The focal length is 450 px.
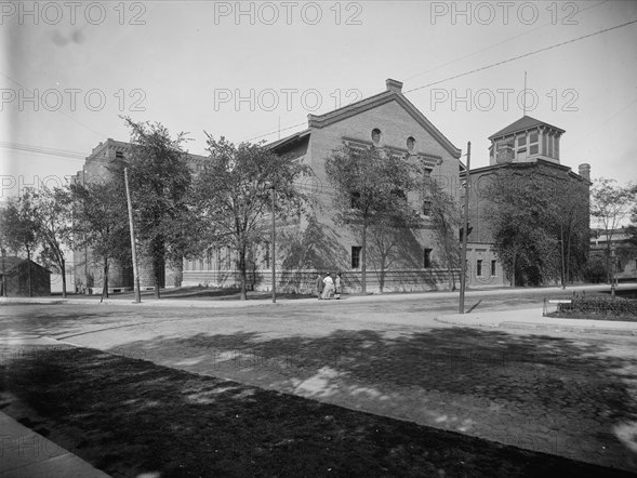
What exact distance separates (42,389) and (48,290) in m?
41.9

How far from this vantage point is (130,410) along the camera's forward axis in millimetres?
5540

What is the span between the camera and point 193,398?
604cm

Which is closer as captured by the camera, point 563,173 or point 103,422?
point 103,422

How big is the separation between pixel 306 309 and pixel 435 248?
21042mm

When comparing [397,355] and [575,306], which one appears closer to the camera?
[397,355]

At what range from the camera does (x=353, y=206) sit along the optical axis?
32710 millimetres

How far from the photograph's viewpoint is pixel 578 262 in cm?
5111

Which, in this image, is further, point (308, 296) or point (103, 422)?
point (308, 296)

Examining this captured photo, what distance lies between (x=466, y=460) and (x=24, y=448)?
4265mm

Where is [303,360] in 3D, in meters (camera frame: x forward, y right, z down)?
(8.55, -0.29, 2.32)

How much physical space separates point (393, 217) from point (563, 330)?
2254 cm

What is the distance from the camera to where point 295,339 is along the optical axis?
11354 millimetres

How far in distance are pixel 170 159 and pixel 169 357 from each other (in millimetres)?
23601

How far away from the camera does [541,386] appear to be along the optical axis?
6.68 metres

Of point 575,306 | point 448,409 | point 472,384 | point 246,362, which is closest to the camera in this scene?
point 448,409

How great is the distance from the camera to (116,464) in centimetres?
401

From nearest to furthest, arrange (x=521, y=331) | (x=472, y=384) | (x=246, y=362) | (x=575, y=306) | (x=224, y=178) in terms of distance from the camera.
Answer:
1. (x=472, y=384)
2. (x=246, y=362)
3. (x=521, y=331)
4. (x=575, y=306)
5. (x=224, y=178)

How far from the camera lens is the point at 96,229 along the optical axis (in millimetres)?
32121

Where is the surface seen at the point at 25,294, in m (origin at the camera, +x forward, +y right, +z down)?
(39.56, -25.78, 4.90)

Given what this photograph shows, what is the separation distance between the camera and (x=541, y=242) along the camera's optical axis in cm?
4174

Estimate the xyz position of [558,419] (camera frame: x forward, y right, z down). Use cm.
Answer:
(525, 281, 211)

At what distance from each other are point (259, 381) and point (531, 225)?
1631 inches
